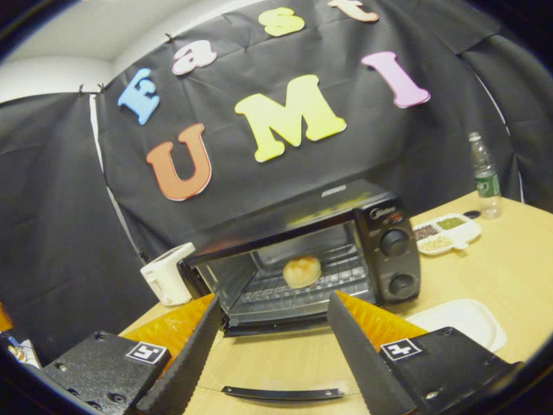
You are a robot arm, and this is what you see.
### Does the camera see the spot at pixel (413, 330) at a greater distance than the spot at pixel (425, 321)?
No

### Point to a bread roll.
(302, 272)

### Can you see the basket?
No

